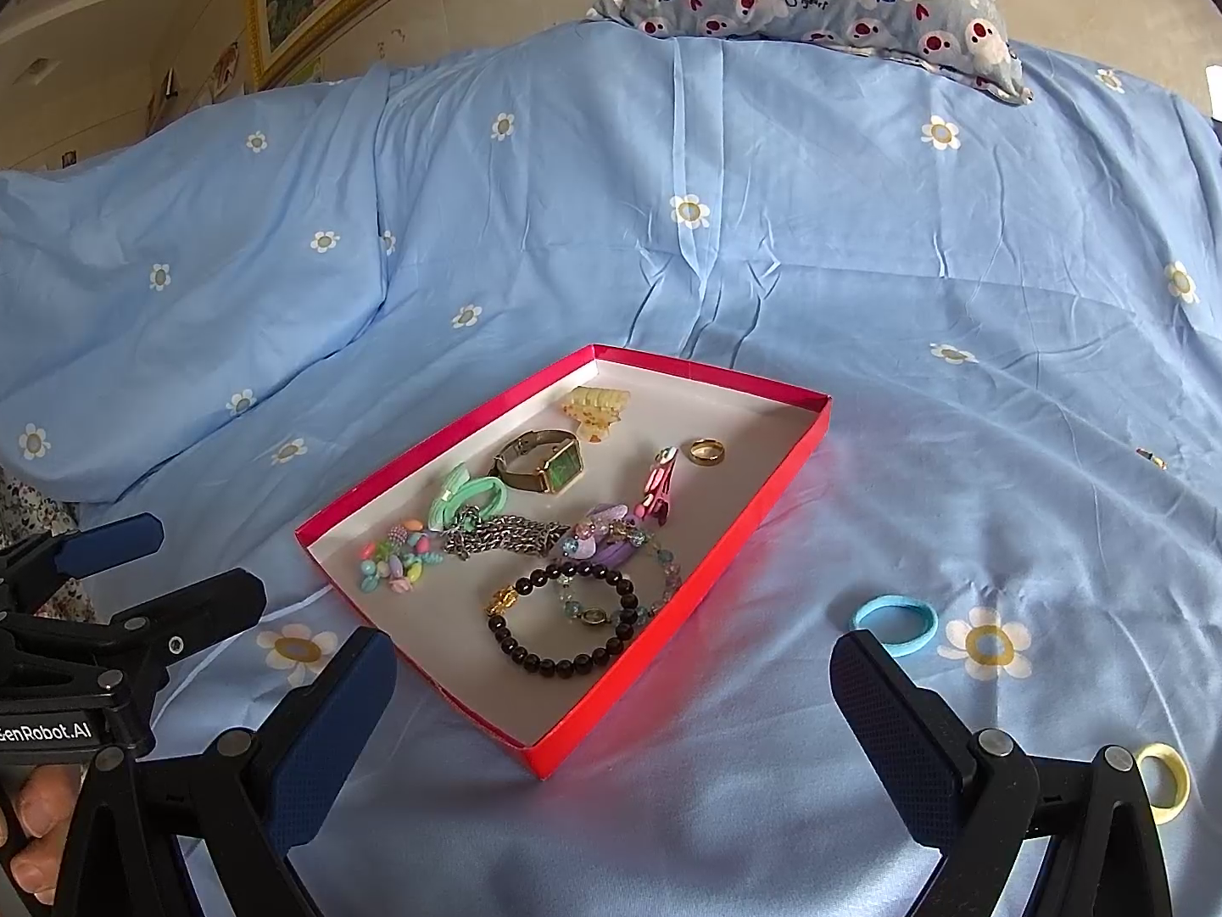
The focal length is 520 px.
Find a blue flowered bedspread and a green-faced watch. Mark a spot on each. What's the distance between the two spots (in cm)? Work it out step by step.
Blue flowered bedspread: pixel (224, 317), depth ≈ 59.2 cm
Green-faced watch: pixel (558, 470), depth ≈ 31.7 cm
Difference in the image plane ≈ 59.0 cm
Depth difference = 59.2 − 31.7 = 27.5 cm
Distance = √(difference in the image plane² + depth difference²) = √(59.0² + 27.5²) = 65.1 cm
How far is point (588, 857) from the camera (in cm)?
13.3
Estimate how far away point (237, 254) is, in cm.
62.2
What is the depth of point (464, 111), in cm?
63.8
